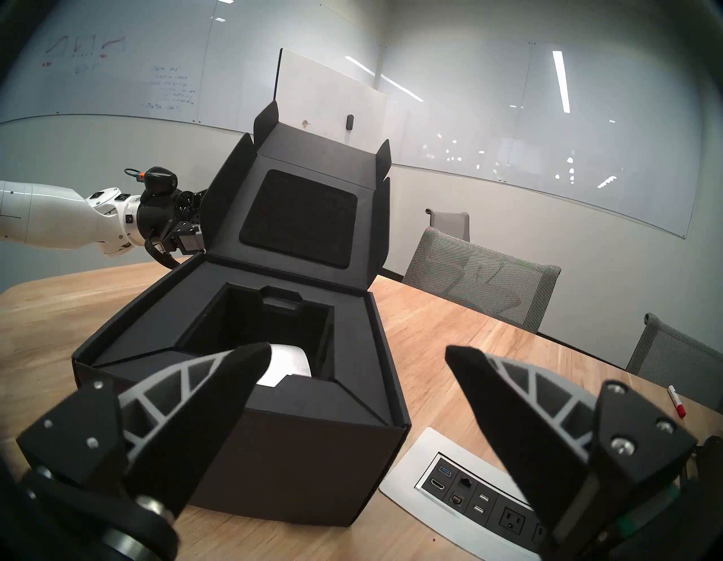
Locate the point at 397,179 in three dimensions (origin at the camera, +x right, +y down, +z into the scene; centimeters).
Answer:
(41.3, -96.2, 280.1)

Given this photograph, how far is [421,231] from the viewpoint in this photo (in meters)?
2.72

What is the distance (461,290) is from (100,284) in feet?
3.21

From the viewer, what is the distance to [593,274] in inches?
71.99

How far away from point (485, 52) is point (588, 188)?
1.43 meters

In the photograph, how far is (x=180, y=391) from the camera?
0.235 ft

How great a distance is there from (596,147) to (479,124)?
3.119 ft

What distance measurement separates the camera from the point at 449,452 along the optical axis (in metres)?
0.32

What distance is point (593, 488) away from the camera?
0.04 meters

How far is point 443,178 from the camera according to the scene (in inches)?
98.02

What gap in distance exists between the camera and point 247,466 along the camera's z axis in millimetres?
178

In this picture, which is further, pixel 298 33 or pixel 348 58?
pixel 348 58

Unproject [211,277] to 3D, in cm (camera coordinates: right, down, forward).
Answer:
(-16.7, 0.6, 30.5)

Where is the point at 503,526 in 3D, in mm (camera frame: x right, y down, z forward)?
(154, 266, 227)

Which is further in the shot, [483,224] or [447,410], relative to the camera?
[483,224]

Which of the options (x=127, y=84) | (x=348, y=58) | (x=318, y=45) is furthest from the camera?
(x=348, y=58)

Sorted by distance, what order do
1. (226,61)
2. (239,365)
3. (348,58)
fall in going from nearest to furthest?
(239,365) < (226,61) < (348,58)

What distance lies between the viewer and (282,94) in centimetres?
175.5

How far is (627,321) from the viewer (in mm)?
1697

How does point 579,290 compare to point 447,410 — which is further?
point 579,290

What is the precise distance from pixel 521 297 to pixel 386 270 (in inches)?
90.25

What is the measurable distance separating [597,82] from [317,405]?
273.3 cm

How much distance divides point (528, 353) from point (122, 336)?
2.330ft
